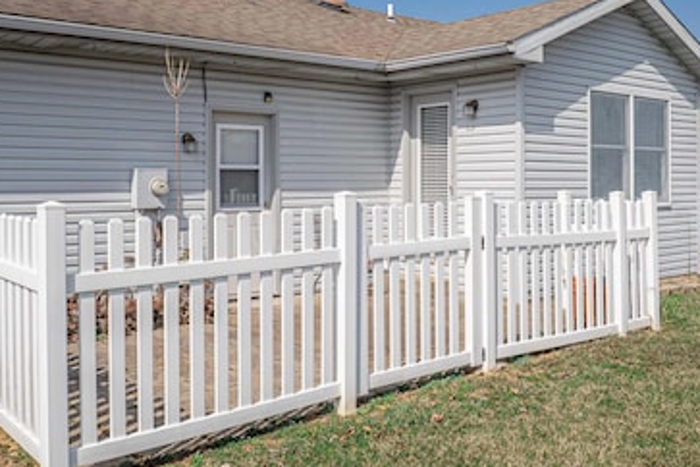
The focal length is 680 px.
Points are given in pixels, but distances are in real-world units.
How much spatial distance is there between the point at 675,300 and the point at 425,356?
470 centimetres

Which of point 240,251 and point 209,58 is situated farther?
point 209,58

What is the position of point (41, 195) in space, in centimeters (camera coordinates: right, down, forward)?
(-320, -41, 728)

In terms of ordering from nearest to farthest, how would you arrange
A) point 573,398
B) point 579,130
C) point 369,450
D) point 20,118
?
point 369,450 → point 573,398 → point 20,118 → point 579,130

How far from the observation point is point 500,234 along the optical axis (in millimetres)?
5302

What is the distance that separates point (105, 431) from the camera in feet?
14.0

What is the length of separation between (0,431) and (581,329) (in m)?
4.49

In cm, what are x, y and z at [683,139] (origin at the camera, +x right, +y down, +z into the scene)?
(518, -145, 1020)

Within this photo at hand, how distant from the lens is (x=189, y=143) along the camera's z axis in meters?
8.21

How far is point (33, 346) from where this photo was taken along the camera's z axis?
11.2 ft

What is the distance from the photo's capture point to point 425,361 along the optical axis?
491 centimetres

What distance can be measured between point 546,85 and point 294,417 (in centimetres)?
575

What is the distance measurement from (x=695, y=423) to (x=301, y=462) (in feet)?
7.78

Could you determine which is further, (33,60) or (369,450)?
(33,60)

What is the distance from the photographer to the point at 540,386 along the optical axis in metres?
4.90

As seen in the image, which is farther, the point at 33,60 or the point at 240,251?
the point at 33,60

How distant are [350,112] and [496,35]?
2.38 metres

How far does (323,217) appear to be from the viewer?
14.0ft

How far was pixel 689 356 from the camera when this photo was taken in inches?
222

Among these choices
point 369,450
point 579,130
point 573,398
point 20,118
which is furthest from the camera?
point 579,130

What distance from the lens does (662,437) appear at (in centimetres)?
392

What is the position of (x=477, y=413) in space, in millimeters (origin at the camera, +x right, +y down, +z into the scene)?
(807, 1122, 4369)

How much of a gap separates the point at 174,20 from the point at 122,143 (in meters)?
1.71
